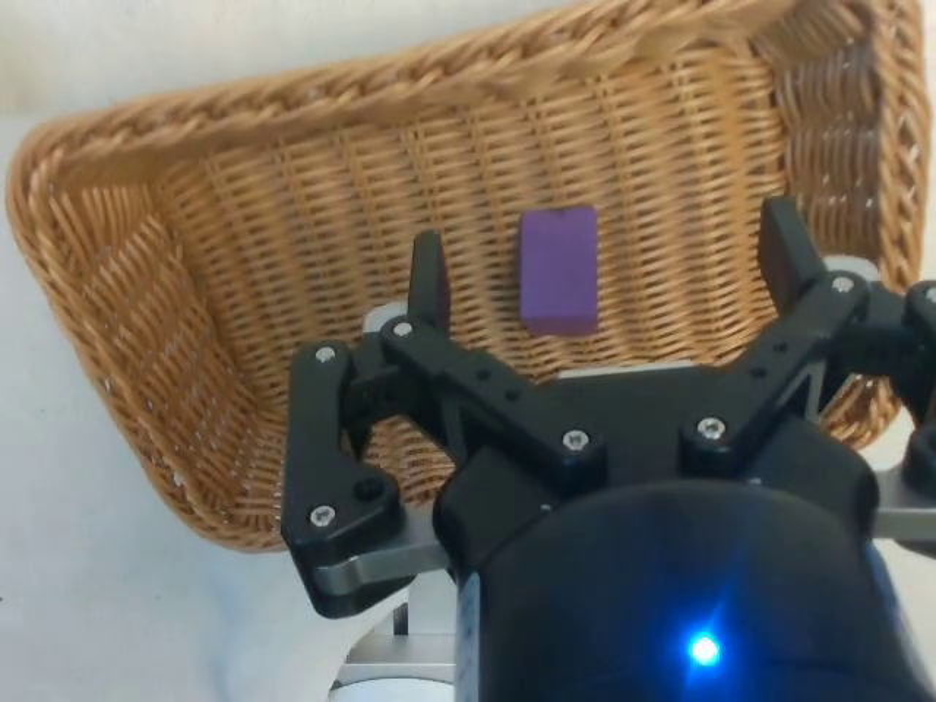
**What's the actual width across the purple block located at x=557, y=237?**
~3.0cm.

